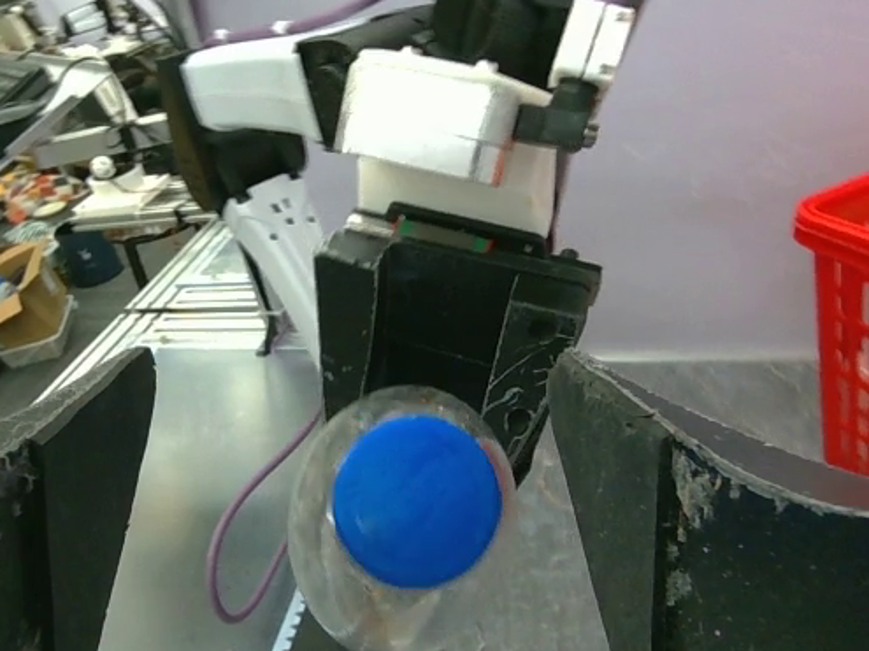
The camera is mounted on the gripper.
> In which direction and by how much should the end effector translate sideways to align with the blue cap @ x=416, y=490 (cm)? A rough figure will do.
right: 1 centimeter
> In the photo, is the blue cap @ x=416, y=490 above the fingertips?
no
